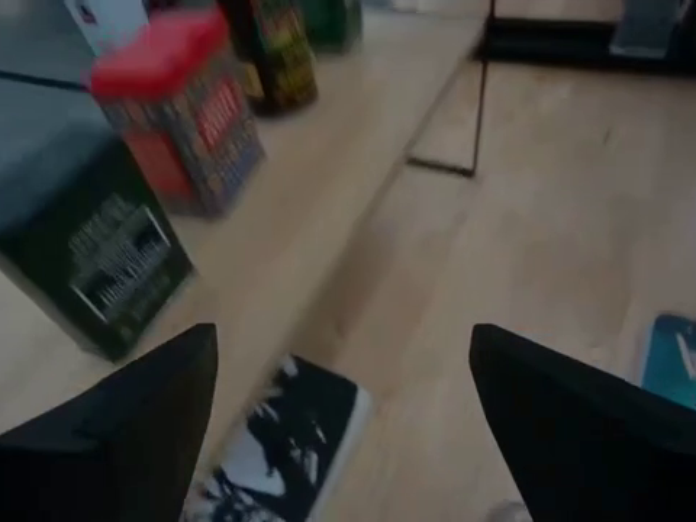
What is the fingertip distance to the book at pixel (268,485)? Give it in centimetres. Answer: 20.3 cm.
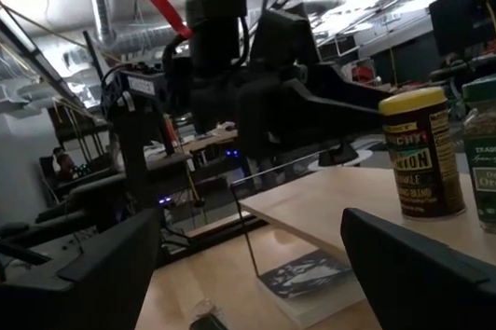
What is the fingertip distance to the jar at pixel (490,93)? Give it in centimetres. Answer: 19.3 cm.
